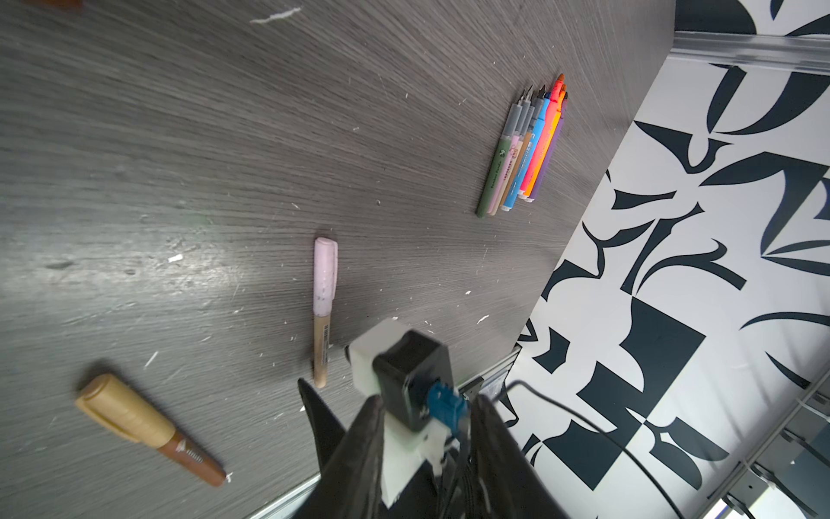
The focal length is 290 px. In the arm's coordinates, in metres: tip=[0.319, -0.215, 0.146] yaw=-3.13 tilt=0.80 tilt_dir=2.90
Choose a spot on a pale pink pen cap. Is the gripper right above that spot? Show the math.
Pale pink pen cap: at (324, 245)
Going straight down, the gripper lands at: (265, 240)
Gap right in the image ≈ 0.031 m
Gap up in the image ≈ -0.017 m
Image right, in the arm's axes = (cos(yaw), sin(yaw)) = (cos(-3.13), sin(-3.13)) = (-1.000, -0.012)
Image up, in the arm's axes = (-sin(yaw), cos(yaw)) = (0.012, -1.000)
Move = gap right · image right + gap up · image up = 0.031 · (-1.000, -0.012) + (-0.017) · (0.012, -1.000) = (-0.031, 0.017) m
New position = tip + move = (0.319, -0.215) + (-0.031, 0.017) = (0.288, -0.198) m
Distance to move = √((-0.031)² + 0.017²) = 0.035 m
Lined up (within 0.02 m)? 0.035 ≥ 0.02, so no
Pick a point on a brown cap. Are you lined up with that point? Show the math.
Brown cap: at (108, 401)
Going straight down, the gripper lands at: (265, 240)
Gap right in the image ≈ -0.089 m
Gap up in the image ≈ -0.038 m
Image right, in the arm's axes = (cos(yaw), sin(yaw)) = (cos(-3.13), sin(-3.13)) = (-1.000, -0.012)
Image up, in the arm's axes = (-sin(yaw), cos(yaw)) = (0.012, -1.000)
Move = gap right · image right + gap up · image up = -0.089 · (-1.000, -0.012) + (-0.038) · (0.012, -1.000) = (0.089, 0.039) m
New position = tip + move = (0.319, -0.215) + (0.089, 0.039) = (0.408, -0.176) m
Distance to move = √(0.089² + 0.039²) = 0.097 m
Lined up (within 0.02 m)? 0.097 ≥ 0.02, so no
